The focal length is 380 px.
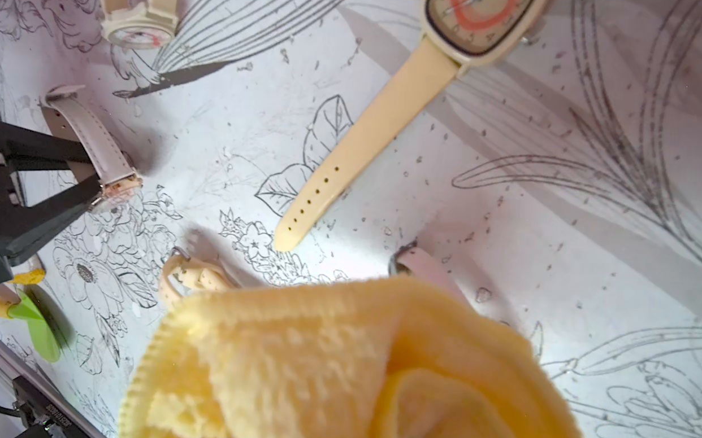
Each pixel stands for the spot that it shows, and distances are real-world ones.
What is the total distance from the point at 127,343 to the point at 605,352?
315mm

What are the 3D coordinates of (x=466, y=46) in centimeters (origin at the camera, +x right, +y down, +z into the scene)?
(3.6, -5.1, 12.7)

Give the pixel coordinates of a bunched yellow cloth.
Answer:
(332, 390)

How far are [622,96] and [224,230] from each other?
0.586 ft

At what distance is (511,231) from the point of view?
0.145 m

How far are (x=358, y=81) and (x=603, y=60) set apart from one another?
7.8cm

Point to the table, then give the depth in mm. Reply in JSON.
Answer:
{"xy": [538, 156], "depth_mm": 135}

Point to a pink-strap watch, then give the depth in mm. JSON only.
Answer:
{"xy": [86, 134], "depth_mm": 206}

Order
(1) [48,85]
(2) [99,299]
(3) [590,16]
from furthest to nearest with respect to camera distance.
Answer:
(2) [99,299] > (1) [48,85] > (3) [590,16]

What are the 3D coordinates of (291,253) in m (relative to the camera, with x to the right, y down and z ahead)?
(-0.031, 0.016, 0.192)

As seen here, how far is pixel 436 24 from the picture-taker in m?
0.130

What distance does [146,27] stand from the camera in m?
0.167

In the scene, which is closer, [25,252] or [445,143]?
[445,143]

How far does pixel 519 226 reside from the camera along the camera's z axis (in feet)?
0.469

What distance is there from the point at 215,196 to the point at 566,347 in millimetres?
172

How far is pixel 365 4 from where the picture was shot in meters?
0.145

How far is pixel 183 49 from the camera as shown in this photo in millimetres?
188

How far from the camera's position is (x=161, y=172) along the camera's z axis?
22.0cm

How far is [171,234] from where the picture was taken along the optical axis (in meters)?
0.230

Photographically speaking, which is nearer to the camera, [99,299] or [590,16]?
[590,16]
